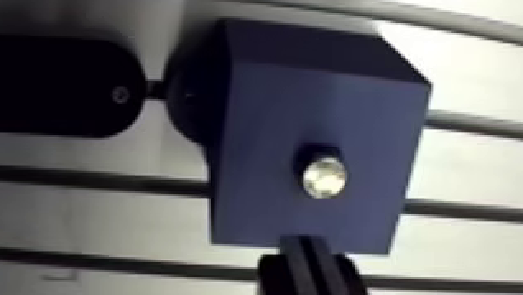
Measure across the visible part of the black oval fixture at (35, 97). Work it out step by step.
Actual size: about 4.6 cm
Edges: (34, 135), (39, 36)
Apparent size = sqrt((39 - 34)^2 + (135 - 36)^2) = 99 px
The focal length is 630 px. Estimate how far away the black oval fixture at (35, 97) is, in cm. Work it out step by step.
Depth = focal length * actual size / apparent size = 630 * 4.6 / 99 = 29.3 cm
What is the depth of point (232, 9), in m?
0.272
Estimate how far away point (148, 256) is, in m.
0.336
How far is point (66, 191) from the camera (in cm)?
31.8
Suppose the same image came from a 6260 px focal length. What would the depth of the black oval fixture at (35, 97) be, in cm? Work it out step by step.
Depth = focal length * actual size / apparent size = 6260 * 4.6 / 99 = 290.9 cm
